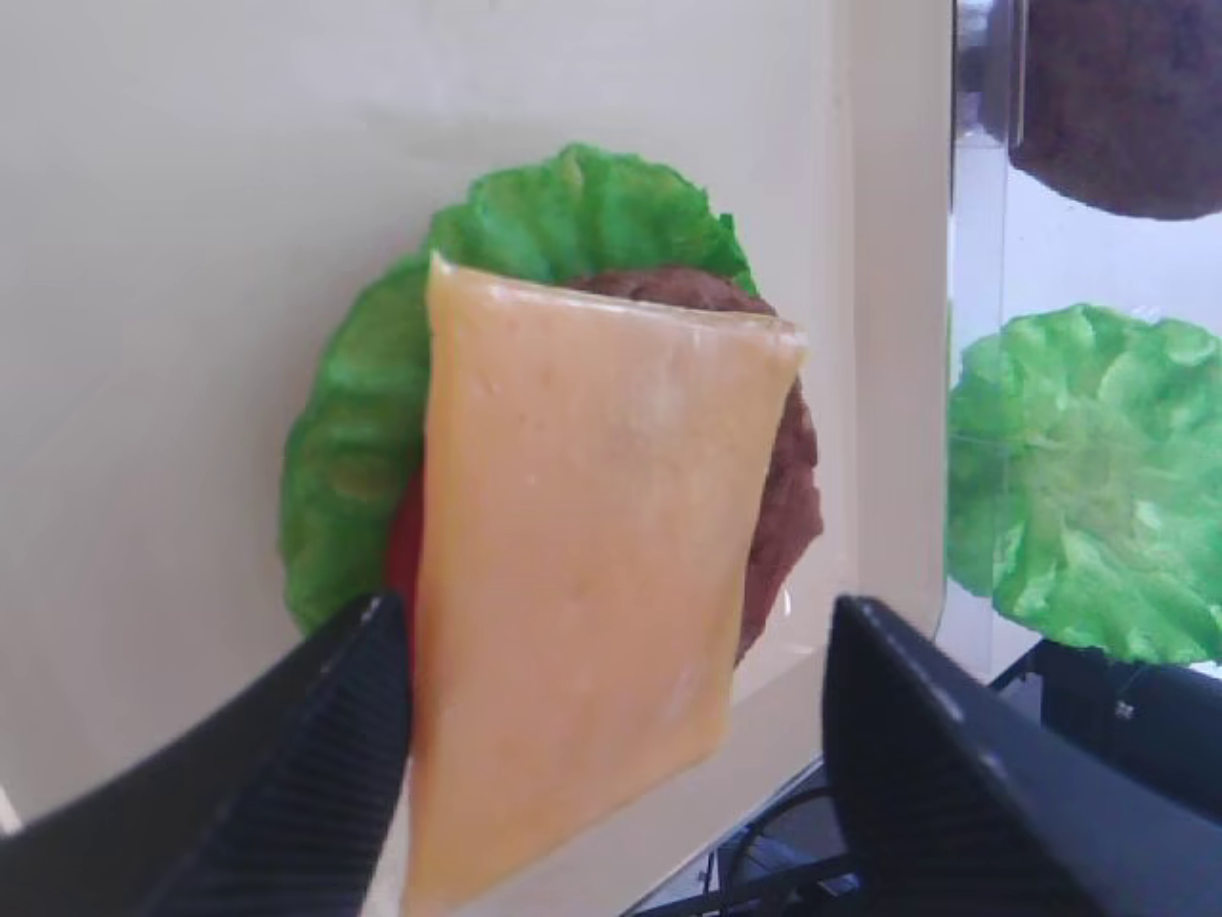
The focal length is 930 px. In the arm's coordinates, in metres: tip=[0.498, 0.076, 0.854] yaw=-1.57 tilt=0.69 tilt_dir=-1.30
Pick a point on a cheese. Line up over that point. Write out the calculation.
Cheese: pixel (583, 575)
Where the gripper would land: (567, 605)
Offset right in the picture ≈ 0.003 m
Offset up in the picture ≈ 0.004 m
Picture right, in the arm's axes = (cos(yaw), sin(yaw)) = (cos(-1.57), sin(-1.57)) = (0.001, -1.000)
Picture up, in the arm's axes = (-sin(yaw), cos(yaw)) = (1.000, 0.001)
Move = offset right × picture right + offset up × picture up = 0.003 × (0.001, -1.000) + 0.004 × (1.000, 0.001) = (0.004, -0.003) m
Target = tip + move = (0.498, 0.076) + (0.004, -0.003) = (0.502, 0.073) m
Length of the move = √(0.004² + (-0.003)²) = 0.005 m
Lined up before moving (within 0.02 m)? 0.005 < 0.02, so yes
